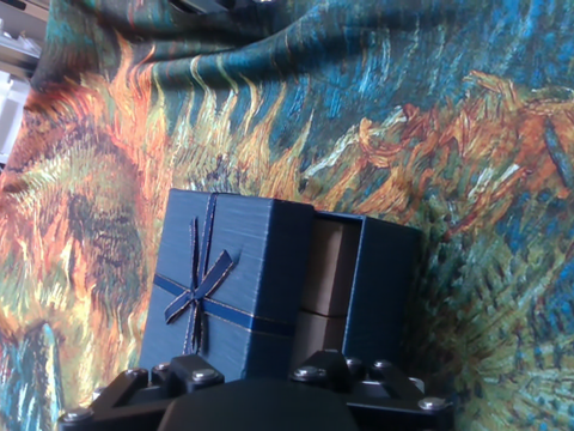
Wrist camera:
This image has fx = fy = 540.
**Question:** Distance of pixel x=483, y=334 from the lens, in cm?
**Answer:** 33.4

**Question:** Estimate the distance between the camera and pixel x=256, y=357. (in cm)
**Answer:** 32.3

**Question:** please estimate depth for pixel x=30, y=22
(in cm)
**Answer:** 183.7

**Question:** Estimate the camera's range to pixel x=568, y=59. (in cm)
**Answer:** 32.6

**Question:** Does pixel x=362, y=267 appear closer to the camera than pixel x=364, y=133 in this picture?
**Answer:** yes

